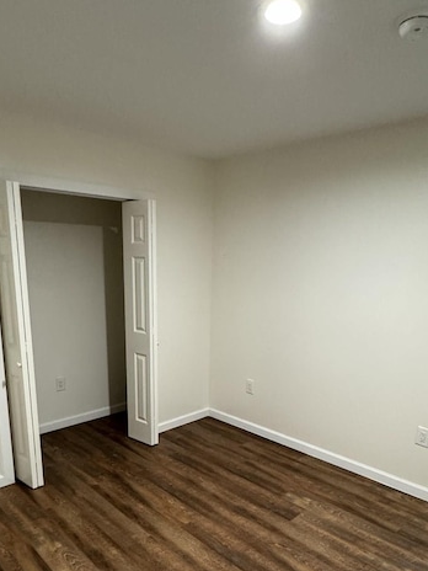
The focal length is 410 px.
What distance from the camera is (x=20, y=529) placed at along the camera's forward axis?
2168mm

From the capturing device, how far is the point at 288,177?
3.42 meters

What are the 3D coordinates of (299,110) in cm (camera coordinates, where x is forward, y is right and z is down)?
(261, 50, -98)

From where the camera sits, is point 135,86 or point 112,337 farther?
point 112,337

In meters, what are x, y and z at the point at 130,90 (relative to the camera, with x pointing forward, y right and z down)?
(2.36, -0.44, -0.98)

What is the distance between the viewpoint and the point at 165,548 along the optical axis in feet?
6.71

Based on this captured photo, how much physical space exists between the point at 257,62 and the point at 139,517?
8.25 feet

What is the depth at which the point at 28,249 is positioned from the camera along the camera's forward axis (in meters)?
3.53

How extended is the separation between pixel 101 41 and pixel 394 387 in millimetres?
2560

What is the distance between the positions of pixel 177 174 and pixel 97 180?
0.79 m

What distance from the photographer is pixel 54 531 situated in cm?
217

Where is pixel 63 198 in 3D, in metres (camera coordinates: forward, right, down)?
(3.71, -1.31, -0.70)

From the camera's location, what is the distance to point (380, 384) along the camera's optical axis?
2810 millimetres

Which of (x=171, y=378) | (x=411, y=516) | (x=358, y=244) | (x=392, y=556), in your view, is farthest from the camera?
(x=171, y=378)

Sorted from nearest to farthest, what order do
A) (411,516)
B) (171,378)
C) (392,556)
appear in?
(392,556), (411,516), (171,378)

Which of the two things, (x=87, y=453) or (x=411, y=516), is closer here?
(x=411, y=516)

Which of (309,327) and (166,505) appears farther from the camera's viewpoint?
(309,327)

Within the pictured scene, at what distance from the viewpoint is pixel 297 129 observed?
3008 mm

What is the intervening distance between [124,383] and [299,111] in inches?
116

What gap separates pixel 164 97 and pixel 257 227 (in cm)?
144

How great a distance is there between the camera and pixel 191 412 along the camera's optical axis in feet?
12.9

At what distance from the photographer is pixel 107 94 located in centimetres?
243

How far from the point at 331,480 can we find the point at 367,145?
2.36 m
